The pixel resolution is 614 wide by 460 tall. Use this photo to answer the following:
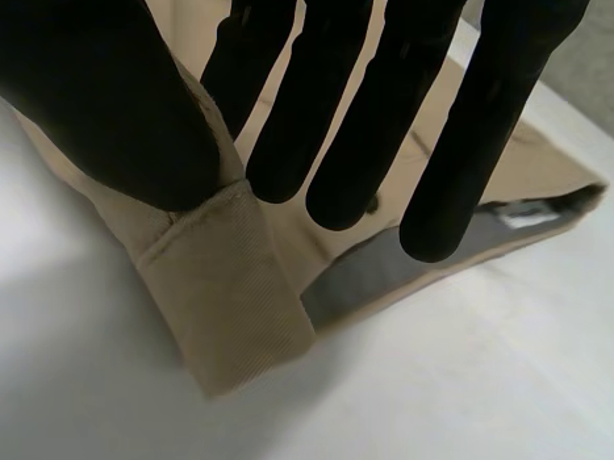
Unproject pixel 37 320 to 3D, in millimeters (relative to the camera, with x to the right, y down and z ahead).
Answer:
(-85, 28, 156)

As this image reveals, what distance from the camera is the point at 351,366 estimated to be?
0.645 ft

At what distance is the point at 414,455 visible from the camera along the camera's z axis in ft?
0.606

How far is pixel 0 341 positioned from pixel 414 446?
144 millimetres

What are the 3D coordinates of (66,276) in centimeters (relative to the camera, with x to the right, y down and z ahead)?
(-8.1, 1.6, 16.9)

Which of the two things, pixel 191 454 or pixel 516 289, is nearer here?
pixel 191 454

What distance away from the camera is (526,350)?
0.244 meters

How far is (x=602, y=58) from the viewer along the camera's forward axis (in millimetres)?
637

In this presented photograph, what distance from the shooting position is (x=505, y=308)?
0.834 feet

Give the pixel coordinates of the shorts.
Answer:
(236, 287)

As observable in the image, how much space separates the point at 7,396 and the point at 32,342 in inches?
0.68

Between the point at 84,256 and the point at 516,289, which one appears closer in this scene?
the point at 84,256

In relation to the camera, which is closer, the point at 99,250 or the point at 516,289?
the point at 99,250

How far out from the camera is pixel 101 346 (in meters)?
0.161

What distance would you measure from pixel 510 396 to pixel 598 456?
45 mm

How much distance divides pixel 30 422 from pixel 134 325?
0.042m

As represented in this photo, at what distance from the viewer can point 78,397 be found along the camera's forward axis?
149 mm

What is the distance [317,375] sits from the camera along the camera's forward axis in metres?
0.187
